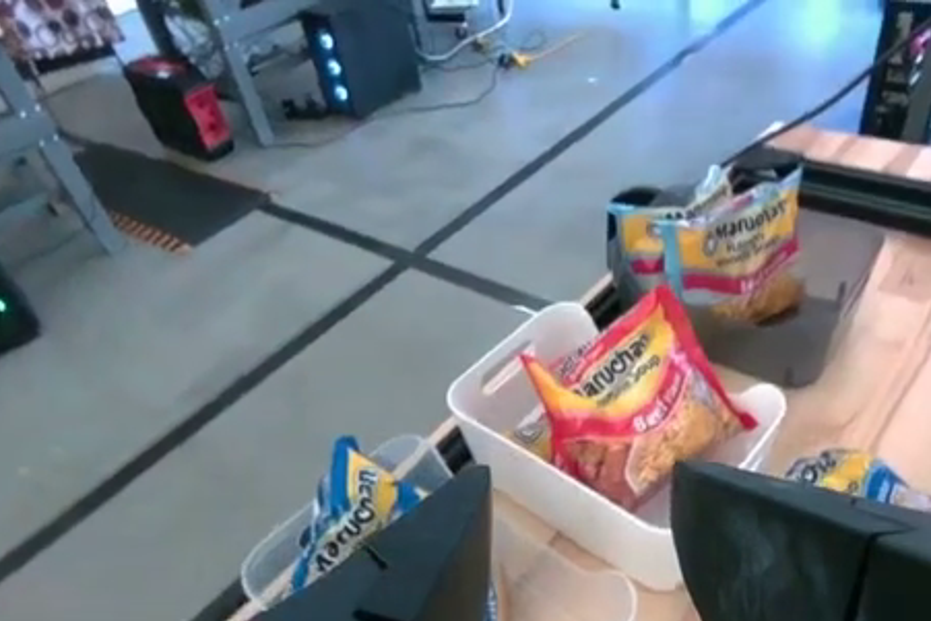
With respect to the fingers, the red-trimmed packet located at (636,393) is located on the right.
The gripper's remaining advance to be level with the red-trimmed packet located at (636,393) is 31 cm.
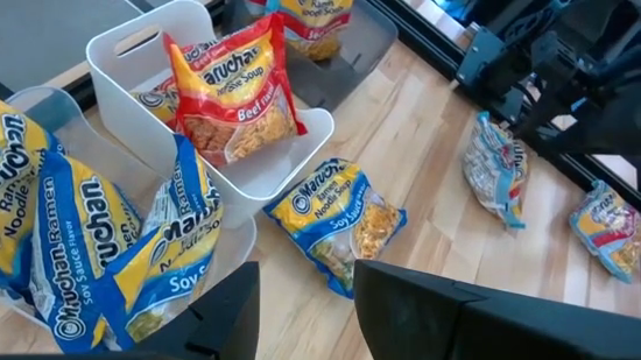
With respect to the fingers, the blue packet is located on the right.
The gripper's remaining advance to be level with the blue packet is 26 cm.
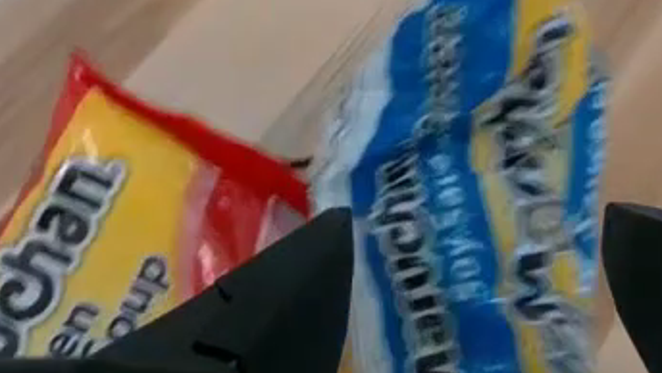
With respect to the fingers, the red-trimmed packet located at (89,237) is located on the left.
The gripper's remaining advance to be level with the red-trimmed packet located at (89,237) is 3 cm.
